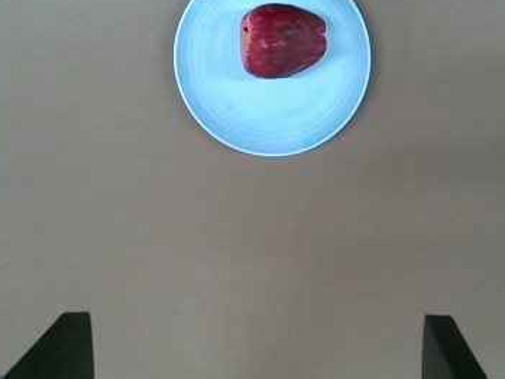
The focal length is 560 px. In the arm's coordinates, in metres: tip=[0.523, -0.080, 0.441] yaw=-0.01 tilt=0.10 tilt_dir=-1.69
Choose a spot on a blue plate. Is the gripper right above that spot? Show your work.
Blue plate: at (282, 116)
Going straight down, the gripper lands at: (287, 118)
Offset right in the picture ≈ -0.005 m
Offset up in the picture ≈ 0.002 m
Picture right, in the arm's axes = (cos(yaw), sin(yaw)) = (cos(-0.01), sin(-0.01)) = (1.000, -0.010)
Picture up, in the arm's axes = (-sin(yaw), cos(yaw)) = (0.010, 1.000)
Move = offset right · picture right + offset up · picture up = -0.005 · (1.000, -0.010) + 0.002 · (0.010, 1.000) = (-0.005, 0.002) m
New position = tip + move = (0.523, -0.080) + (-0.005, 0.002) = (0.518, -0.078) m
Distance to move = √((-0.005)² + 0.002²) = 0.005 m
Lined up (within 0.02 m)? 0.005 < 0.02, so yes
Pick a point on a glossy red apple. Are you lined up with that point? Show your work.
Glossy red apple: at (282, 36)
Going straight down, the gripper lands at: (287, 118)
Offset right in the picture ≈ -0.002 m
Offset up in the picture ≈ 0.086 m
Picture right, in the arm's axes = (cos(yaw), sin(yaw)) = (cos(-0.01), sin(-0.01)) = (1.000, -0.010)
Picture up, in the arm's axes = (-sin(yaw), cos(yaw)) = (0.010, 1.000)
Move = offset right · picture right + offset up · picture up = -0.002 · (1.000, -0.010) + 0.086 · (0.010, 1.000) = (-0.001, 0.086) m
New position = tip + move = (0.523, -0.080) + (-0.001, 0.086) = (0.522, 0.006) m
Distance to move = √((-0.001)² + 0.086²) = 0.086 m
Lined up (within 0.02 m)? 0.086 ≥ 0.02, so no
